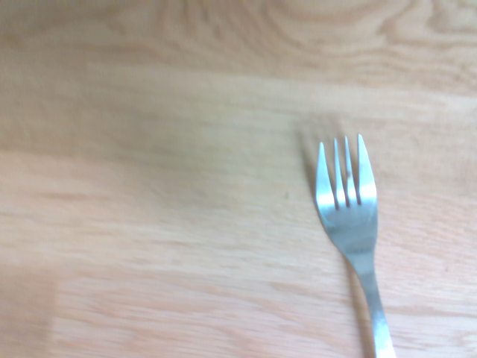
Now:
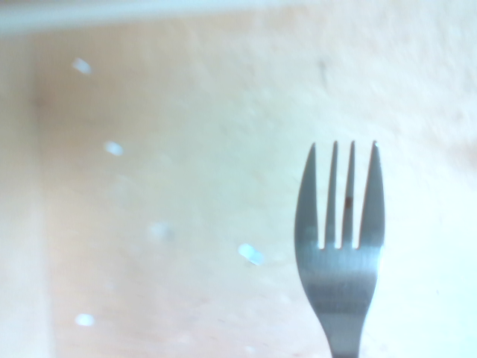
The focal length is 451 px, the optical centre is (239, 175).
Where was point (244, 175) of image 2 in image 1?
out of view
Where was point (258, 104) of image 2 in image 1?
out of view
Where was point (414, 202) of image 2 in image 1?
out of view
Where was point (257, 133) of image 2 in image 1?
out of view
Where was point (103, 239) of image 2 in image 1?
out of view
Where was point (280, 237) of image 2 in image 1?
out of view
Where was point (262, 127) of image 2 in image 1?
out of view
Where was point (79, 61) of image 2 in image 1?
out of view
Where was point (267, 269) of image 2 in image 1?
out of view
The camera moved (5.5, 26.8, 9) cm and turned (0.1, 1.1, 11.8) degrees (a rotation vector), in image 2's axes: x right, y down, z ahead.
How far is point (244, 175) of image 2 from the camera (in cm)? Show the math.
In image 1: out of view, so can't triangulate
Estimated depth ≈ 31.5 cm
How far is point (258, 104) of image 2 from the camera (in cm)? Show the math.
In image 1: out of view, so can't triangulate
Estimated depth ≈ 31.6 cm
